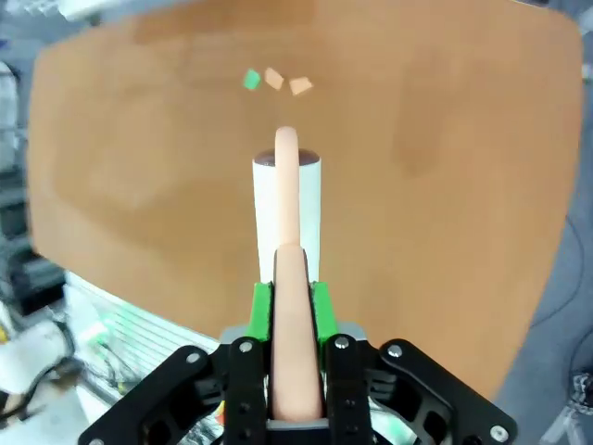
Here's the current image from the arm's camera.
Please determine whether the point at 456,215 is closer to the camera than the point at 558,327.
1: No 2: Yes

2: Yes

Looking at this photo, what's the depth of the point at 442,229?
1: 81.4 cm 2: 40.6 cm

2: 40.6 cm

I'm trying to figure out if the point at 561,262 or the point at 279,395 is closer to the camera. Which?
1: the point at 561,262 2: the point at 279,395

2: the point at 279,395

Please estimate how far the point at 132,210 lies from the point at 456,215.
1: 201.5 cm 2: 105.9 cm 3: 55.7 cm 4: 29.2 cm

3: 55.7 cm

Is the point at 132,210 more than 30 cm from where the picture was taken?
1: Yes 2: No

1: Yes

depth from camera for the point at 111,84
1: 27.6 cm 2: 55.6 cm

2: 55.6 cm

